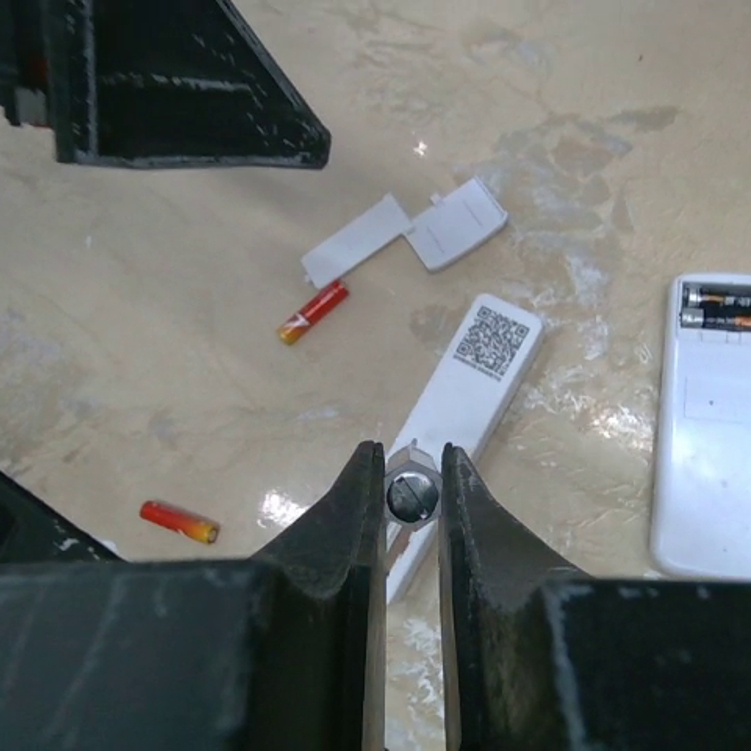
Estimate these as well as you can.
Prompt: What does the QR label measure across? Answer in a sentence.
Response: I'd put it at 2.5 cm.

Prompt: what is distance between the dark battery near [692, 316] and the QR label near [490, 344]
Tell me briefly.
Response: 9.0 cm

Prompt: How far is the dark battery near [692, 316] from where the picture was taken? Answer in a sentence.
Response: Its depth is about 27.1 cm.

